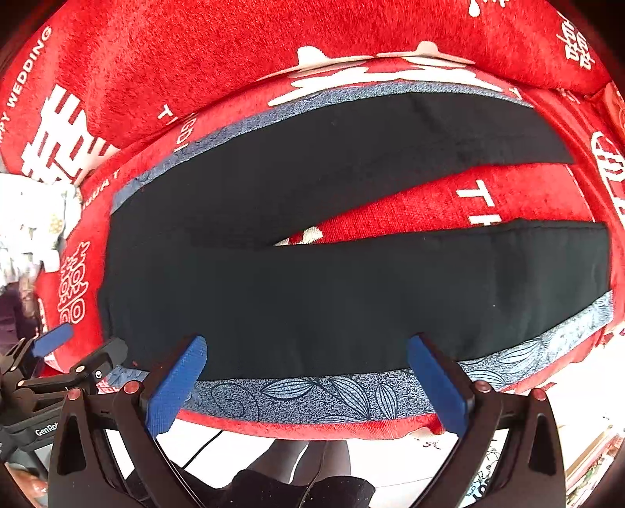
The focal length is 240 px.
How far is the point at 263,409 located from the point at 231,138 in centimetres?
31.7

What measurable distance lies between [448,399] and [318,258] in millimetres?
140

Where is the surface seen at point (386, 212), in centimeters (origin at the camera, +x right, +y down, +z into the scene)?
(7.1, -4.9, 20.7)

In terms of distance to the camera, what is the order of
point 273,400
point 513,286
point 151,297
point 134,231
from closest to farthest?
point 513,286, point 273,400, point 151,297, point 134,231

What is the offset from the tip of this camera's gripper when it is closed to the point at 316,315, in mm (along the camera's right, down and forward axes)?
(6, 2, 60)

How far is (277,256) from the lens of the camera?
0.194 meters

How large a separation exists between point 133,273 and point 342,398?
0.292 metres

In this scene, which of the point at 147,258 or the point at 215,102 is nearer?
the point at 147,258

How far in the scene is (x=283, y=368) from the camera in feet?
0.639

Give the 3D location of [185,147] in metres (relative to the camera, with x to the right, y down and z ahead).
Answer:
(-0.186, -0.181, 0.302)

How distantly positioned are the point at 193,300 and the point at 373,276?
0.164m

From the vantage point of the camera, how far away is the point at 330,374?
18.7cm

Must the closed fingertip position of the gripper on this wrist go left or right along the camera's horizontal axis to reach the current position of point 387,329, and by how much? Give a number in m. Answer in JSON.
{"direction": "right", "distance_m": 0.061}

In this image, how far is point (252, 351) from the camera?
199 mm

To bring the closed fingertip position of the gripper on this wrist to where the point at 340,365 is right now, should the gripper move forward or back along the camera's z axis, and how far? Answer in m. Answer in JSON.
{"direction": "forward", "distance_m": 0.056}

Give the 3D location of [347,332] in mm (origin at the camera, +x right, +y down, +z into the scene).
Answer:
(31, 52, 185)

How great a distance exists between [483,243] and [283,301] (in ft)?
0.586

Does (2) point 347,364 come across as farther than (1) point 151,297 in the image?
No

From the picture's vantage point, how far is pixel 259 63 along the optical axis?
0.259m

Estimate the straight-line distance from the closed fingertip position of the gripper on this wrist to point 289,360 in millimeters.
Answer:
79

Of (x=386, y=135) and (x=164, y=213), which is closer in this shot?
(x=386, y=135)

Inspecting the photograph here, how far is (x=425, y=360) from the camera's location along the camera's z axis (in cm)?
9.3

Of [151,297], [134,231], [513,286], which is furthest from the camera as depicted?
[134,231]

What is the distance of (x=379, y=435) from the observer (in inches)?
7.75

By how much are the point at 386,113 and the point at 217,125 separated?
0.811ft

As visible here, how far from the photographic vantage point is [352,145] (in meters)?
0.226

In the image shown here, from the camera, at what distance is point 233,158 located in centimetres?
26.1
